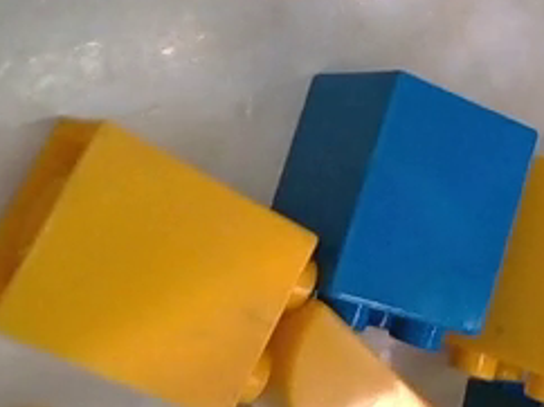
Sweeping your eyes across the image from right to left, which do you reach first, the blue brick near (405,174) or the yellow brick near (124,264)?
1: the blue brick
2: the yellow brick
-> 1
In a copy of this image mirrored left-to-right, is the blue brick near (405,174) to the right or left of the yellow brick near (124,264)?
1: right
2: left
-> 2
